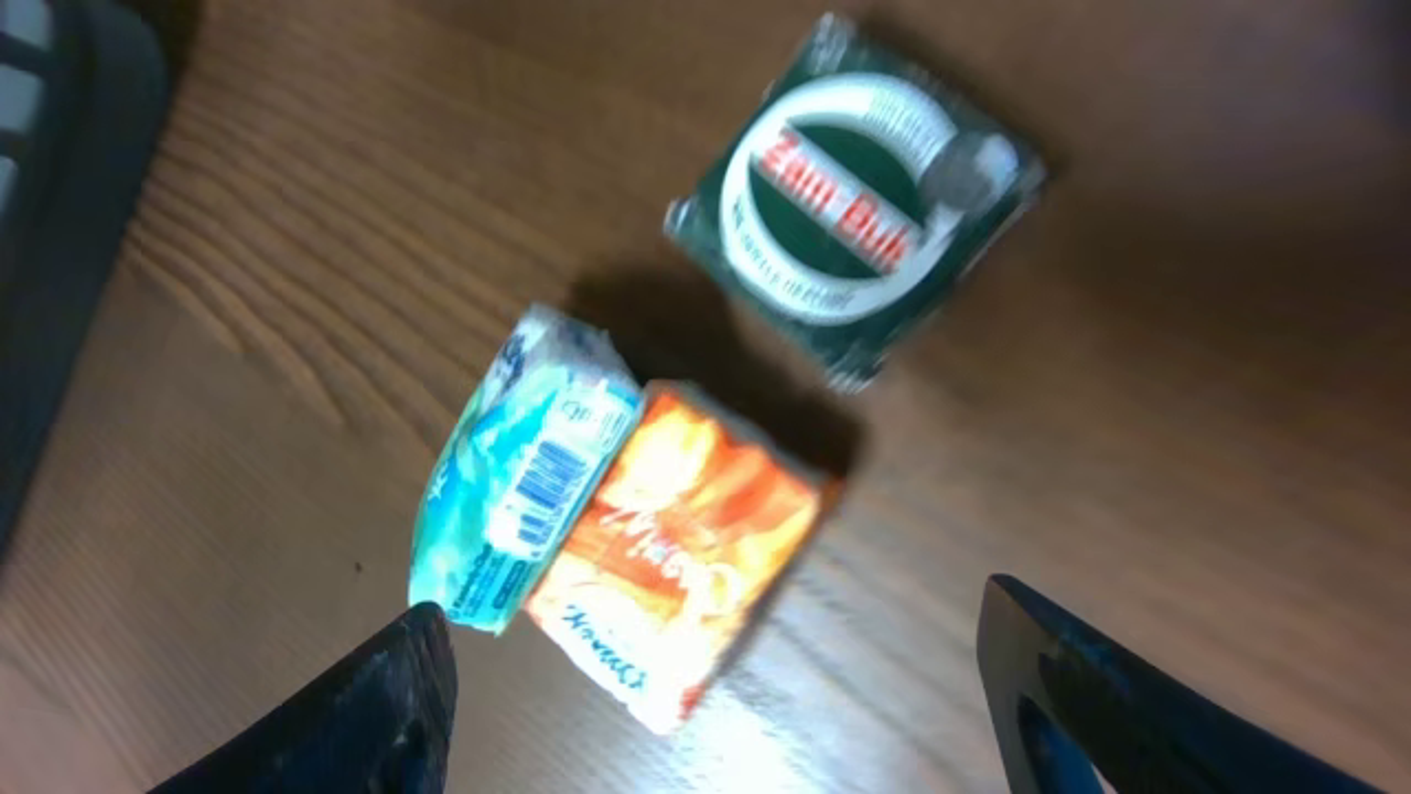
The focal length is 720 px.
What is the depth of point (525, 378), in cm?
17.0
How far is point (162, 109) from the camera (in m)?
0.295
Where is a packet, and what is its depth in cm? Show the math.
Position in the image: (869, 184)
Edges: (756, 305), (945, 89)
Span in pixels = sqrt((945 - 756)^2 + (305 - 89)^2) = 287 px
Actual span ≈ 6.4 cm
Distance from the camera = focal length * actual span / span in pixels = 720 * 6.4 / 287 = 16.1 cm
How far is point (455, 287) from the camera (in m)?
0.236
